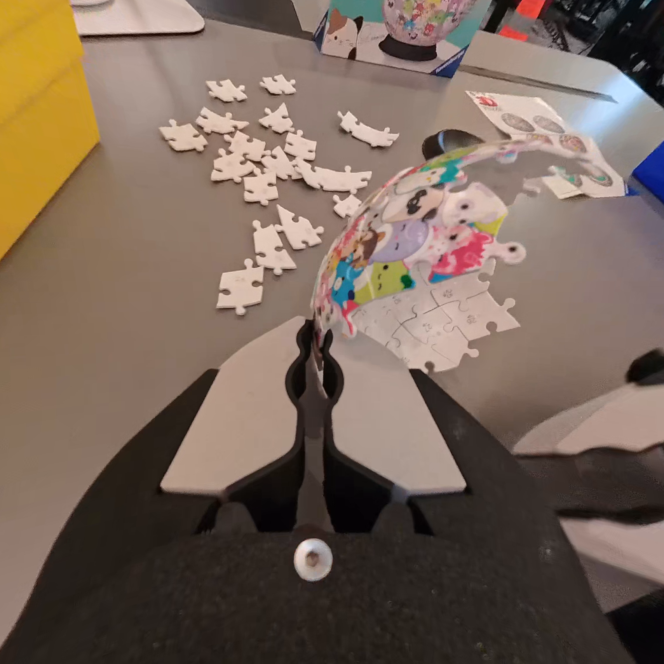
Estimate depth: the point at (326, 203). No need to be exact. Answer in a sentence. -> Measured from the camera, the point at (326, 203) is 0.26 m away.
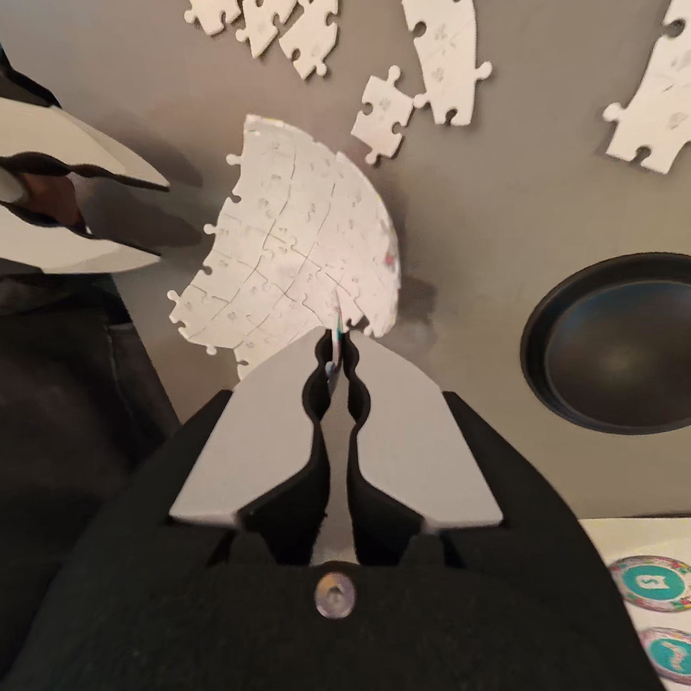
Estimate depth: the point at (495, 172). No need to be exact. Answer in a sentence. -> Measured from the camera, the point at (495, 172) is 0.17 m away.
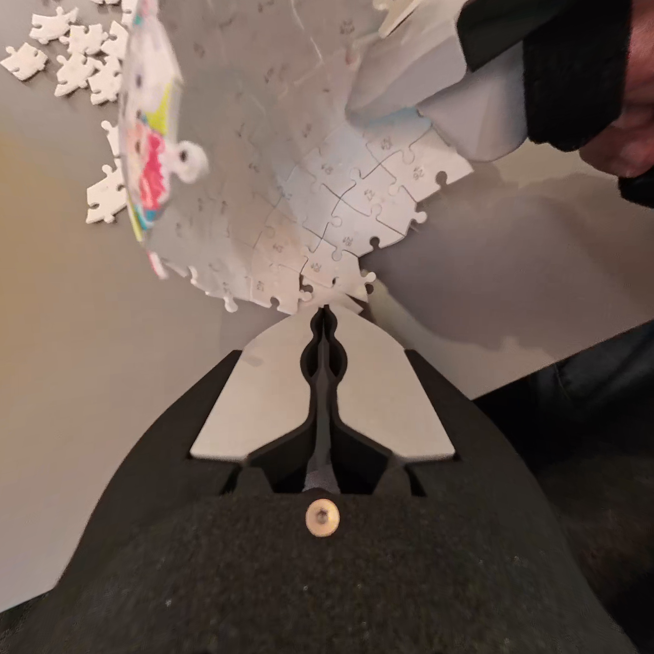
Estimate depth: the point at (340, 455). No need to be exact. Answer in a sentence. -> Measured from the camera, the point at (340, 455) is 0.07 m away.
